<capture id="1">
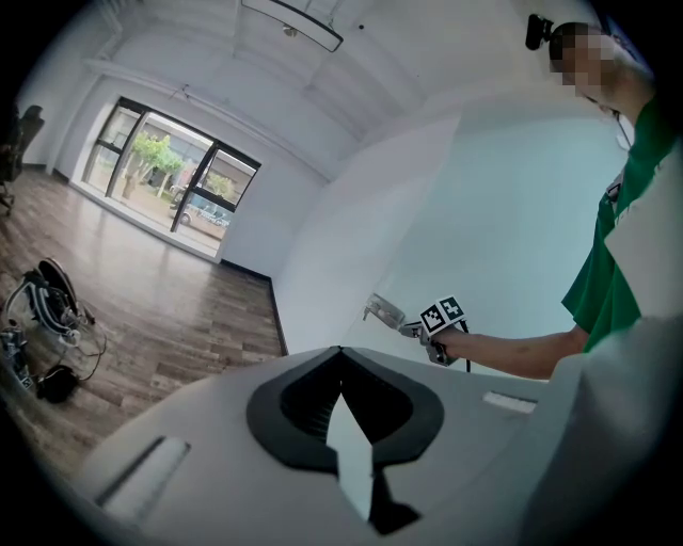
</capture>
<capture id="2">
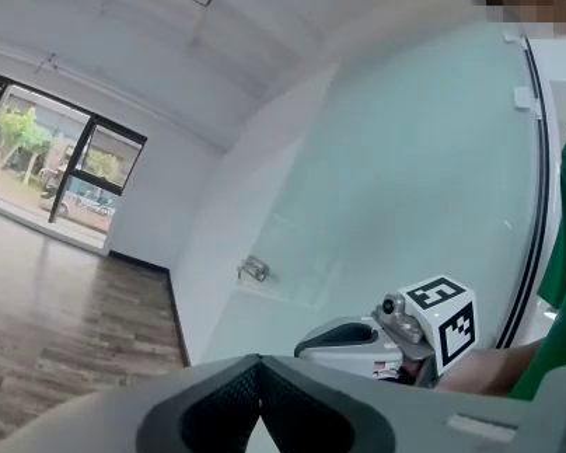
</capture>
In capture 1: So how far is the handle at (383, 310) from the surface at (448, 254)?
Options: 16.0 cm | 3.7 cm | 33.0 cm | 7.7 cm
33.0 cm
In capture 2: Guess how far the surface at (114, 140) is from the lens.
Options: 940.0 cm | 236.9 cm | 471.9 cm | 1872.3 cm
236.9 cm
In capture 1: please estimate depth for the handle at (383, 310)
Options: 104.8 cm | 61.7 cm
61.7 cm
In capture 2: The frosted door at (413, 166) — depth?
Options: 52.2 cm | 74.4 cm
52.2 cm
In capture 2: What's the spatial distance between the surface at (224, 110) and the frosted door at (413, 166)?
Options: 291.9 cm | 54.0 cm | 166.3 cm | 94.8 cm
291.9 cm
